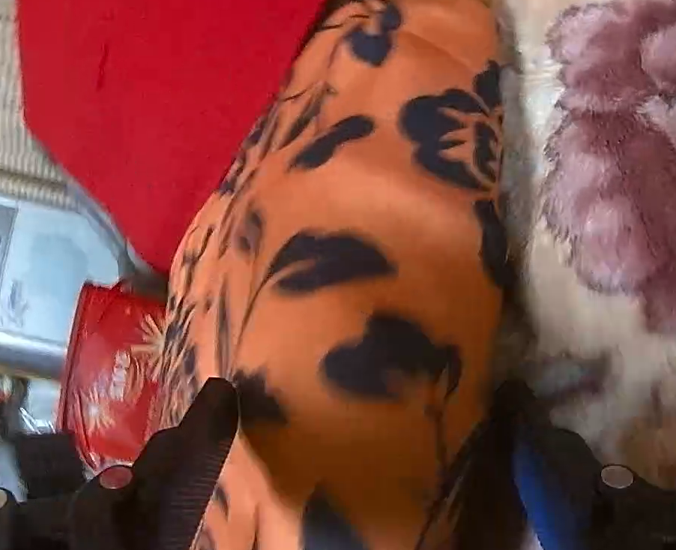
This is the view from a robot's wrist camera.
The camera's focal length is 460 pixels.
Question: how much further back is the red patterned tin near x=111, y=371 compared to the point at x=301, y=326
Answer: Approximately 61.4 cm.

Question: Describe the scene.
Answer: Orange fabric with dark floral shapes runs down the middle, between the black jaws of a gripper. To its right is a fuzzy cream surface with mauve patches, and to its left are a plain red panel and a shiny red packet with a gold burst design. Some blurry pale and dark items sit at the far left.

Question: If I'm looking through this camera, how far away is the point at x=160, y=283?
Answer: Maybe 94.0 cm.

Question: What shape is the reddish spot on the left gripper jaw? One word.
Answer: Round

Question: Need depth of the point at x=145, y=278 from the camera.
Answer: Maybe 99.0 cm.

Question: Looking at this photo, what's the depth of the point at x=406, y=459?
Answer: Close to 10.3 cm.

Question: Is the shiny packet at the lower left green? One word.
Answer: Red

